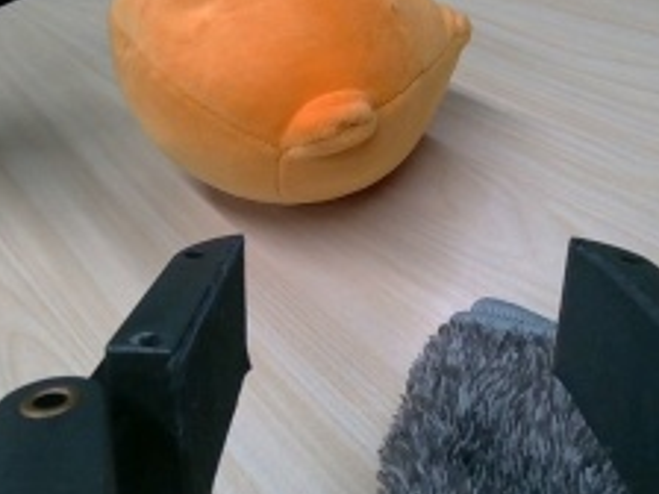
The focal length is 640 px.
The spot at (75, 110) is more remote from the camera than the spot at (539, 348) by 8.5 in.
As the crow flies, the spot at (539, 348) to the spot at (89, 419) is 5.6 in.
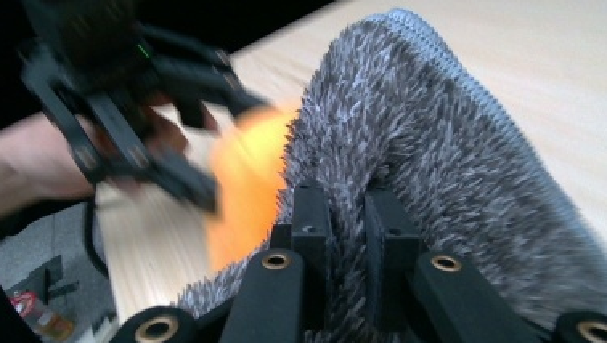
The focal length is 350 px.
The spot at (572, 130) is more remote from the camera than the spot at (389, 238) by 7.5 in.
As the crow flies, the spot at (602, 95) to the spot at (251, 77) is 14.9 in.
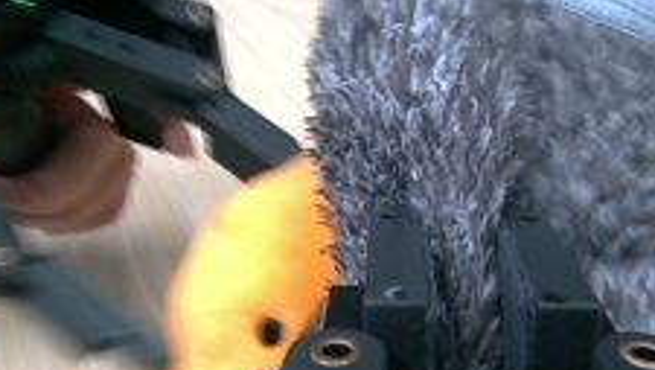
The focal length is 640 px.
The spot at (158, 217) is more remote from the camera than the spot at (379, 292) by 9.4 in.
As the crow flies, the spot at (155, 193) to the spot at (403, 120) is 9.5 in.
